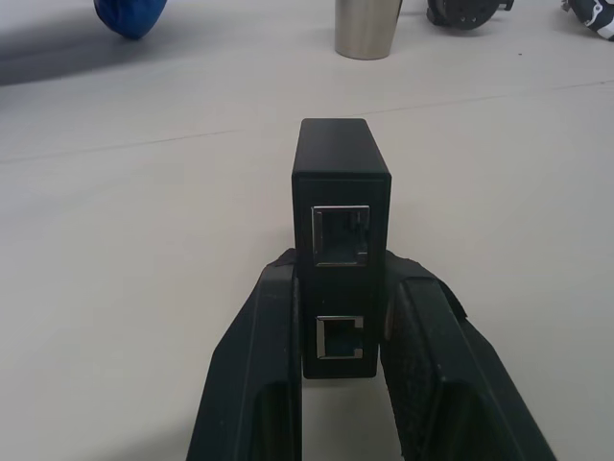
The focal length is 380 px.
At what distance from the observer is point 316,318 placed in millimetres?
86

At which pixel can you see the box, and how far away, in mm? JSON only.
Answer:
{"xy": [341, 183], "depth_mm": 77}

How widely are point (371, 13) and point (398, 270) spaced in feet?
0.860

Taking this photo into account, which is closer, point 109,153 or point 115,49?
point 109,153

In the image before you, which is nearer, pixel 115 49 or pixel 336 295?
pixel 336 295

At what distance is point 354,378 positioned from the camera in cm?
9.9

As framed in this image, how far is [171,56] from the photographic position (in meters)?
0.302

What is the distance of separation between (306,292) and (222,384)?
30mm

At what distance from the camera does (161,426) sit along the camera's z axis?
101 mm

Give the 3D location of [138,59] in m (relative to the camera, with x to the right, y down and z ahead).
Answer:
(-0.134, -0.138, 0.298)

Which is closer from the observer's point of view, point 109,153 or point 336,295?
point 336,295

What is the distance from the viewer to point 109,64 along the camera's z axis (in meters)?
0.289

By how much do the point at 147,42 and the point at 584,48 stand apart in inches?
15.16

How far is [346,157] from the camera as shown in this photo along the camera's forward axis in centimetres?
8.4

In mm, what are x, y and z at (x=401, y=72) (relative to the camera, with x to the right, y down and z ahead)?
(72, -123, 288)

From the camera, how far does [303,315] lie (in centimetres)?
8.6

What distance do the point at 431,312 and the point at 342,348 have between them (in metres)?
0.029

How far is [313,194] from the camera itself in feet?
0.257
